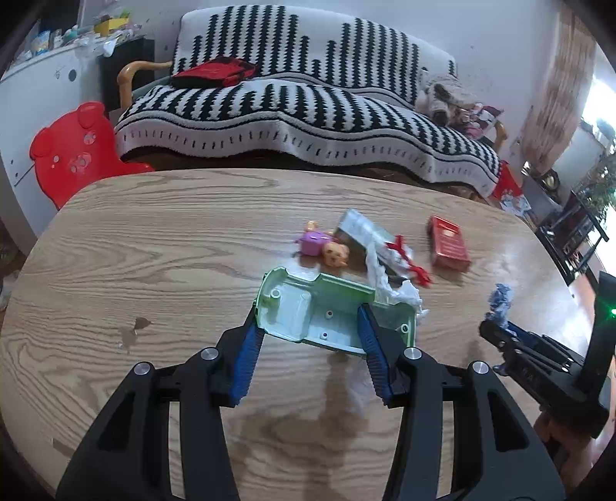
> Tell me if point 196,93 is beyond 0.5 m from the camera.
yes
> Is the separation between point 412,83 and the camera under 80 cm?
no
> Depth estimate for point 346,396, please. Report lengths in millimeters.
Point 346,396 sits about 176 mm away.
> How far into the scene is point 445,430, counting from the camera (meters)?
Roughly 0.154 m from the viewpoint.
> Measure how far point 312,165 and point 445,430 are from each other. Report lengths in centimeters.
Roughly 77.1 cm in a straight line.
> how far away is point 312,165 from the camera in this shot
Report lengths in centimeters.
Roughly 75.9 cm.
